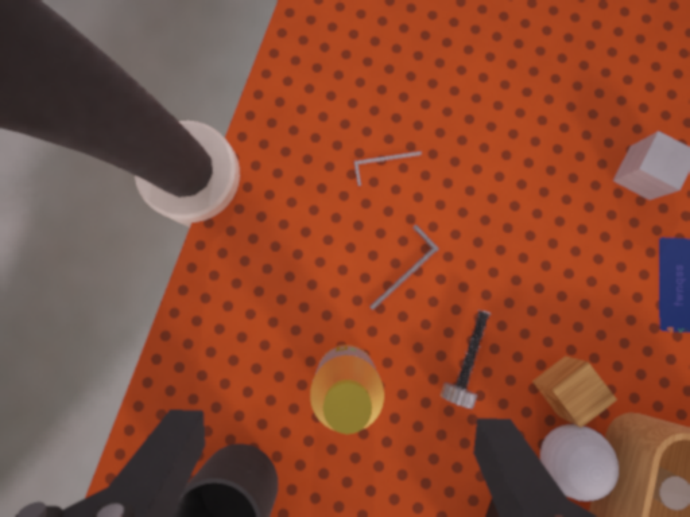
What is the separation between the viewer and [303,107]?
0.43 meters

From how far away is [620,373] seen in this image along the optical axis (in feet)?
1.33

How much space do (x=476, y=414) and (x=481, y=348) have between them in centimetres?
5.8

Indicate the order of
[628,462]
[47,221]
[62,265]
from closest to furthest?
[628,462] < [47,221] < [62,265]

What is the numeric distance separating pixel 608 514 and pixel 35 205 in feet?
2.21

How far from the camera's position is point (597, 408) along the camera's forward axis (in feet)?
1.20

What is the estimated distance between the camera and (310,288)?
0.41 meters

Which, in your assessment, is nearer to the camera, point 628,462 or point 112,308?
point 628,462

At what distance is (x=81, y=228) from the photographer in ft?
2.12

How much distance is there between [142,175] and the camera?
1.031ft

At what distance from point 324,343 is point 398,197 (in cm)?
15.1

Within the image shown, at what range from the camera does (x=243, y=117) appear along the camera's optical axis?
0.42 metres

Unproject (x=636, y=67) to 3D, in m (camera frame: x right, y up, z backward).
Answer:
(0.279, 0.183, -0.431)

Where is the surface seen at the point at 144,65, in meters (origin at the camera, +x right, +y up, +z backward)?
(-0.294, 0.284, -0.662)

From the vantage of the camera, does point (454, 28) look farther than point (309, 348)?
Yes

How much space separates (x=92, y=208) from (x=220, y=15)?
439 mm

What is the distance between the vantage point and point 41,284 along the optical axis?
1.982 feet
